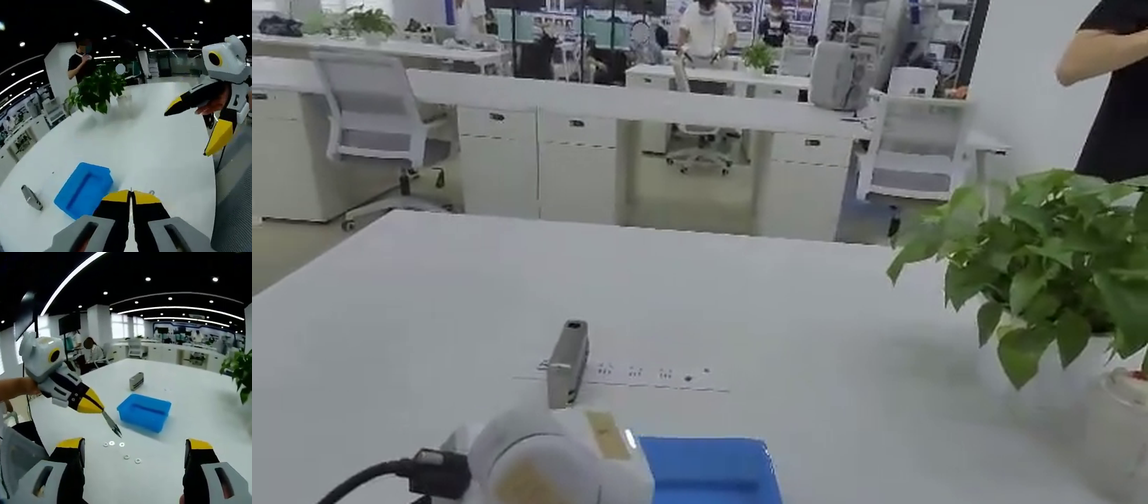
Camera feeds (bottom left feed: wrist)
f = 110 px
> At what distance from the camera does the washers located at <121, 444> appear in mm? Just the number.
290
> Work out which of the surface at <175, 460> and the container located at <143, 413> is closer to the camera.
surface at <175, 460>
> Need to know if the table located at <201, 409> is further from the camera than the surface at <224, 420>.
yes
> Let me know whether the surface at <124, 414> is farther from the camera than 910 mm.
no
